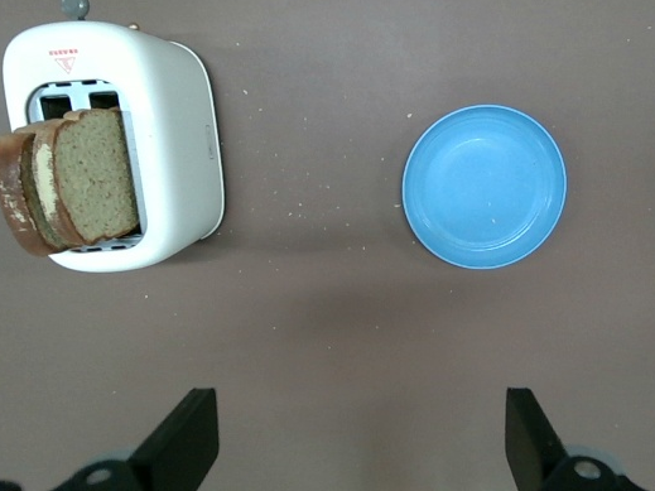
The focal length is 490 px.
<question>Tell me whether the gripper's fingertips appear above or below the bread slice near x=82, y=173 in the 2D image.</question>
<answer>Below</answer>
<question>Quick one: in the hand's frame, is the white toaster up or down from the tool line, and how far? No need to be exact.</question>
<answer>17cm up</answer>
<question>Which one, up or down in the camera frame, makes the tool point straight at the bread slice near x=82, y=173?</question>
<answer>Up</answer>
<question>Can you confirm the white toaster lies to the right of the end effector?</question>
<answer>No</answer>
